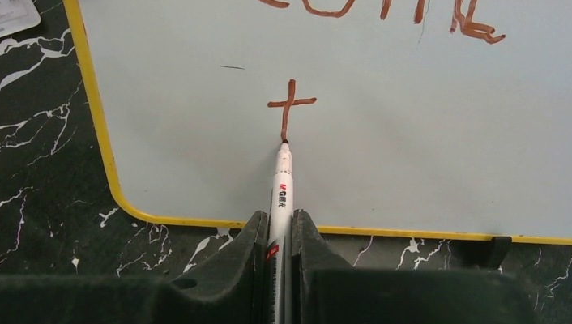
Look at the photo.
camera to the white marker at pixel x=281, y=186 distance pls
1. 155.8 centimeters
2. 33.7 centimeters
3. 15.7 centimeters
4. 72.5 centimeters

3. 15.7 centimeters

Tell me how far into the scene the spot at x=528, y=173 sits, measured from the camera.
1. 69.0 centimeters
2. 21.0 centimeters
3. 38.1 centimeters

2. 21.0 centimeters

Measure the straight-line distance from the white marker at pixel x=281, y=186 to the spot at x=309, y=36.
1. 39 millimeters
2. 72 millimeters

2. 72 millimeters

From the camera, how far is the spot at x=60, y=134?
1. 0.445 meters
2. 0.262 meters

2. 0.262 meters

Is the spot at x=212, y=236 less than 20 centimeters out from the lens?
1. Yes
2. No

2. No

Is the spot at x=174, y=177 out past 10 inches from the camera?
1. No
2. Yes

1. No

